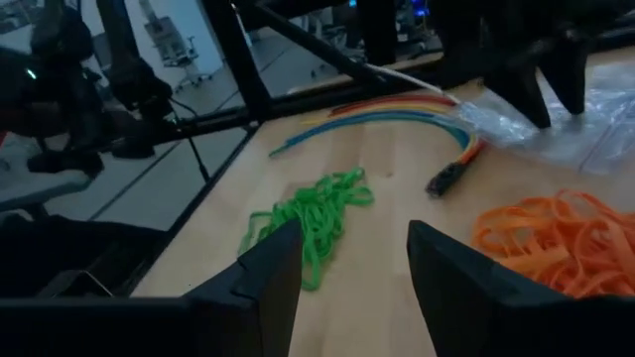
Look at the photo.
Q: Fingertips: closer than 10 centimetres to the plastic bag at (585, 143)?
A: No.
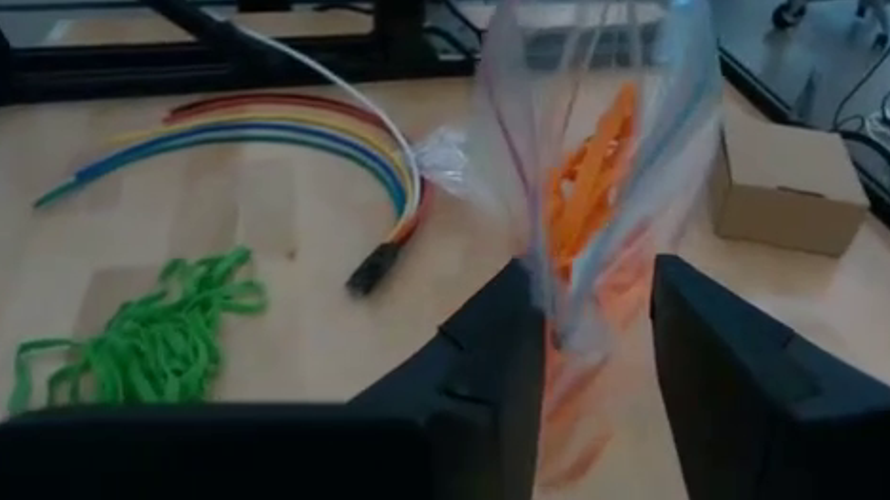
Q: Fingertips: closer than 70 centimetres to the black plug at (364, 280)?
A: Yes.
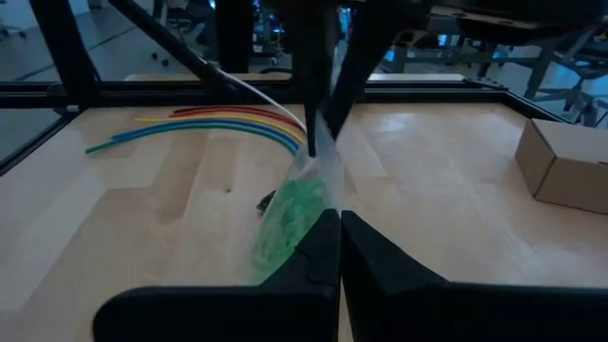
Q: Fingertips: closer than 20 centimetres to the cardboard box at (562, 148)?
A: No.
